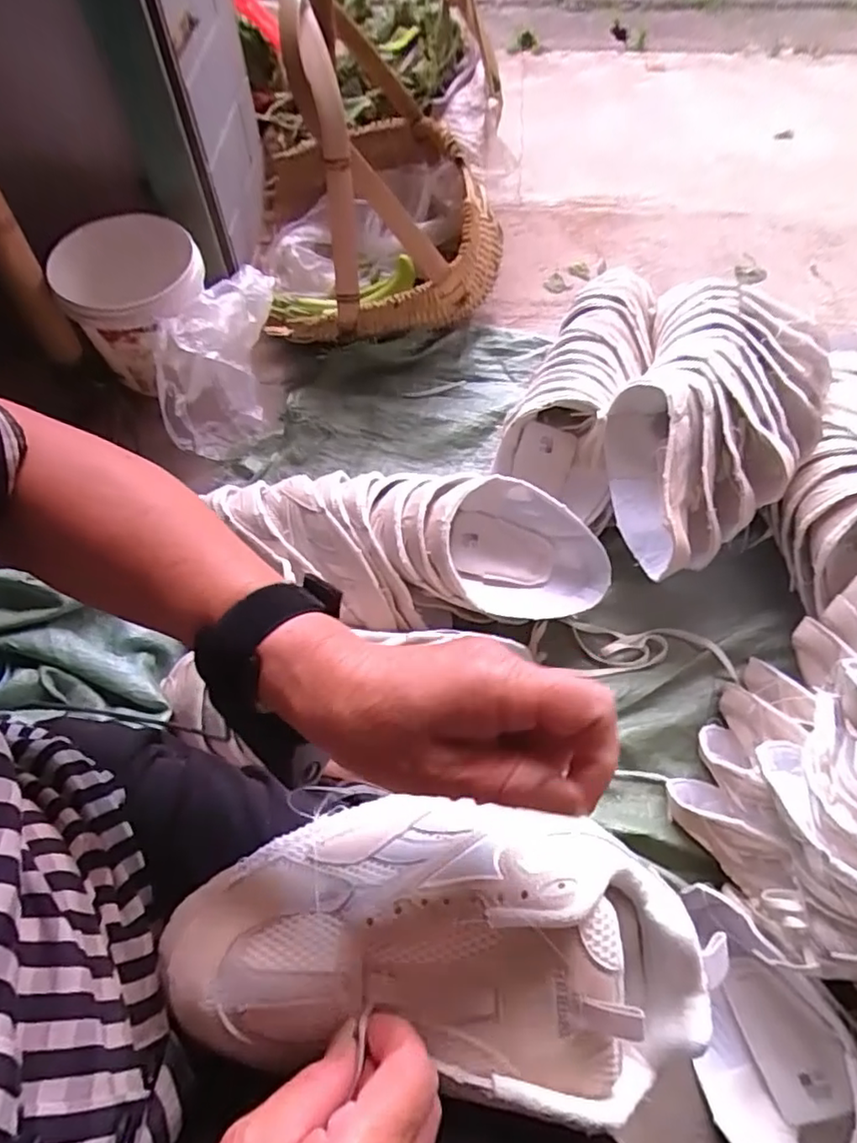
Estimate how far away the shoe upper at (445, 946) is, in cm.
29.0
